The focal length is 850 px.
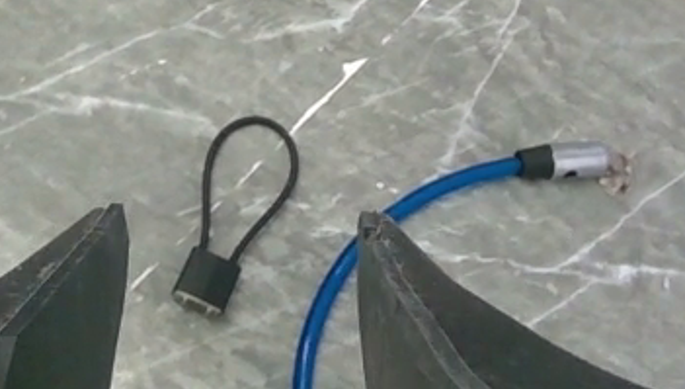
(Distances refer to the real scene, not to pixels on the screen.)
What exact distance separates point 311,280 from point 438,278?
44.6 centimetres

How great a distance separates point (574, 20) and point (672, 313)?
0.232 metres

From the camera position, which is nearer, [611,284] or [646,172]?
[611,284]

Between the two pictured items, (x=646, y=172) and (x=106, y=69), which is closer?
(x=106, y=69)

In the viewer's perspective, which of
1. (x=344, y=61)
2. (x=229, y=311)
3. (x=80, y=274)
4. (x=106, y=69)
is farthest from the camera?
(x=344, y=61)

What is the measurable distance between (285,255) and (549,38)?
27.6cm

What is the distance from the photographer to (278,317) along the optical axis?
1.759 feet

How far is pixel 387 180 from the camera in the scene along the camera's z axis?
23.13 inches

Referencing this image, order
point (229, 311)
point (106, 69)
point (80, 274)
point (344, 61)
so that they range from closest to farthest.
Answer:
point (80, 274) → point (229, 311) → point (106, 69) → point (344, 61)

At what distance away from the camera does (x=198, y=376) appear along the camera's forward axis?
1.682ft

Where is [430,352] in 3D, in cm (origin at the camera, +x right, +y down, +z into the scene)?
(0.8, 1.5, 8.6)

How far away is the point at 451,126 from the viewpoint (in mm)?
615

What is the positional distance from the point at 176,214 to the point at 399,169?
0.157 metres

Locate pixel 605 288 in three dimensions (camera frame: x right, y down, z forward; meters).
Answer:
(0.176, 0.062, 0.595)

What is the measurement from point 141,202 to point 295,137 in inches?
4.52

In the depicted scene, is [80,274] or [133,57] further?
[133,57]

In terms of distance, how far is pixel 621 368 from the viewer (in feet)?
1.890

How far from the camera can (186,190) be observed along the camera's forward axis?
55.3 centimetres

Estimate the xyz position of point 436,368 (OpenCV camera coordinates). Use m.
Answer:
(0.008, 0.016, 0.082)

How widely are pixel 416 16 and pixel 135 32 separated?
21.2 centimetres

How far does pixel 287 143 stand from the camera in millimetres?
580

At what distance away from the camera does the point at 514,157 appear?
0.601m

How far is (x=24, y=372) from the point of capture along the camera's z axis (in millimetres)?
89
